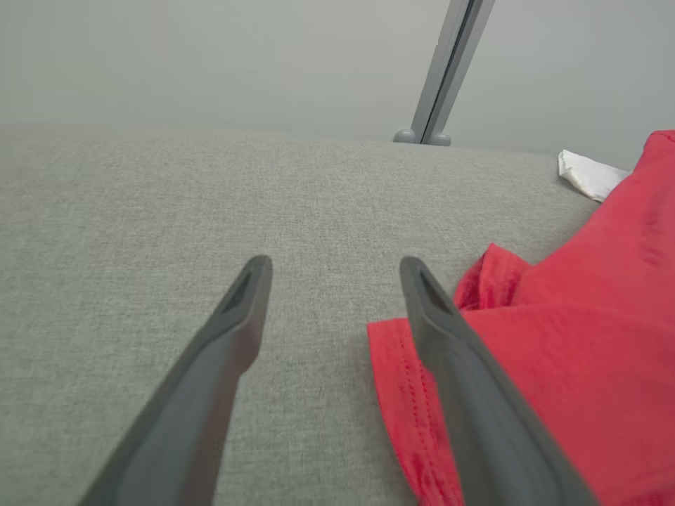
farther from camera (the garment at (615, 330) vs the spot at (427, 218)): The spot at (427, 218)
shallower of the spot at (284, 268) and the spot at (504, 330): The spot at (504, 330)
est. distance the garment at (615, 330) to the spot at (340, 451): 118 mm
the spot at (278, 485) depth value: 123 mm
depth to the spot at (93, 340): 150 mm
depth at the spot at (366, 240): 212 mm
